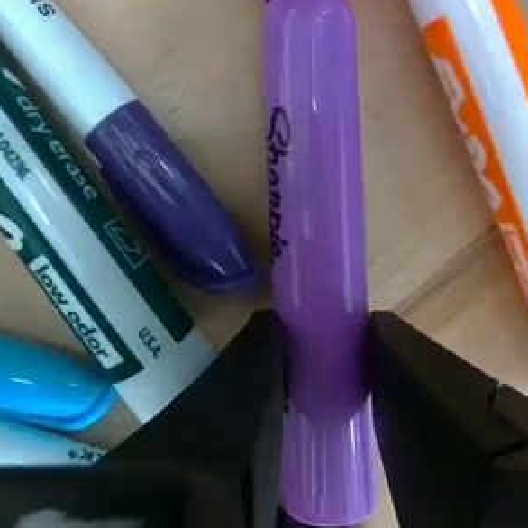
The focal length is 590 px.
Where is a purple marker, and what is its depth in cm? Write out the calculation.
Location: (321, 29)
Opposite edges: (271, 225), (363, 221)
Size in pixels = √((363 - 271)² + (225 - 221)²) = 92 px
True size ≈ 1.5 cm
Depth = focal length · true size / size in pixels = 590 · 1.5 / 92 = 9.6 cm
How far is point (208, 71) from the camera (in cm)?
10.8
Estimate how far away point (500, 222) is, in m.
0.110
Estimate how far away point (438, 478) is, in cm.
7.2
